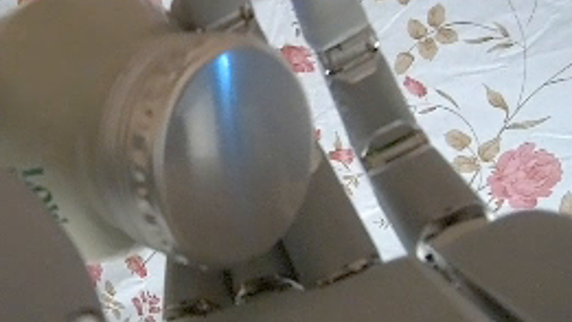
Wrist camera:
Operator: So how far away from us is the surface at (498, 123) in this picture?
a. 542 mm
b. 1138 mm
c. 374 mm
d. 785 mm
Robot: a
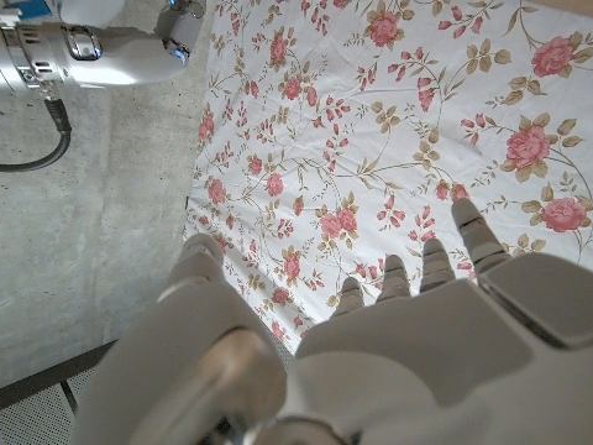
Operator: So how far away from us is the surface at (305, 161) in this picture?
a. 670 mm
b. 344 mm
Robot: a
